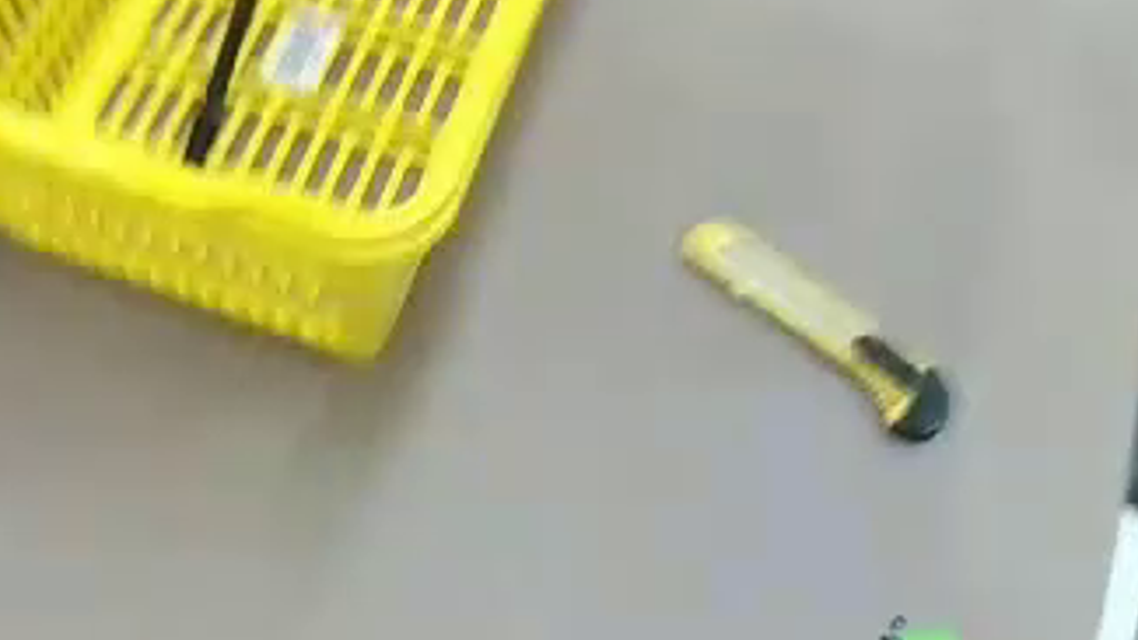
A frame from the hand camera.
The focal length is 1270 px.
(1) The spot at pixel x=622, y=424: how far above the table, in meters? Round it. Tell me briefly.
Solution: The spot at pixel x=622, y=424 is 0.00m above the table.
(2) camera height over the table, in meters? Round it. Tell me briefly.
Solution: The camera is 0.52m above the table.
